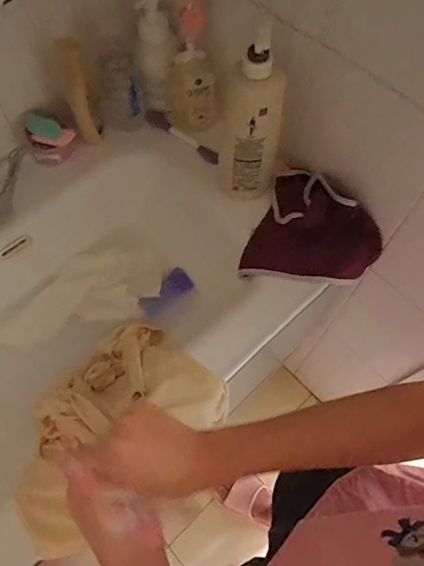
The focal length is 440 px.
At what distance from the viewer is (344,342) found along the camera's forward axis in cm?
98.7

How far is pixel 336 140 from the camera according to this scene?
1.911 feet

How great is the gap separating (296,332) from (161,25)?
28.57 inches

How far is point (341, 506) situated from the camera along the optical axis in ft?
1.19

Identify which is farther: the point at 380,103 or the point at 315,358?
the point at 315,358

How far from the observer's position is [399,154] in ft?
1.75

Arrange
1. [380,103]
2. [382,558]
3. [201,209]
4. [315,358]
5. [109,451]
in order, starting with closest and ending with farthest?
[382,558], [109,451], [380,103], [201,209], [315,358]

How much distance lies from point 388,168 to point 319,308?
48.1cm

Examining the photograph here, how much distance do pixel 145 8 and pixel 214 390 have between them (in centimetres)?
54.1

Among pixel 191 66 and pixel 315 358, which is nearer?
pixel 191 66

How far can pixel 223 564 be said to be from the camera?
46.01 inches

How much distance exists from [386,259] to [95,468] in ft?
1.68

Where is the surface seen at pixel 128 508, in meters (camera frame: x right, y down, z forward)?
(-0.065, 0.177, 0.341)

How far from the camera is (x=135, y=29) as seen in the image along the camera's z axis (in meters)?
0.65

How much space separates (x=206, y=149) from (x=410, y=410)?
0.53 meters

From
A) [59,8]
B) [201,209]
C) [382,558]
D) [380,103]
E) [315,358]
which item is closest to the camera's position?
[382,558]

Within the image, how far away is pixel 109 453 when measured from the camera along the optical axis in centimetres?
33.0

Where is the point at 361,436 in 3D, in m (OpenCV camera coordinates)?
(0.122, 0.125, 0.355)

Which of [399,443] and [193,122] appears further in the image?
[193,122]

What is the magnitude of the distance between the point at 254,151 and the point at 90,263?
0.34 meters

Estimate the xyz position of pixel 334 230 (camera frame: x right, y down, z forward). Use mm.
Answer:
(176, -76, 627)

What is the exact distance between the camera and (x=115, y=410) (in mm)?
545

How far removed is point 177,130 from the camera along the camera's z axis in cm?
72.8
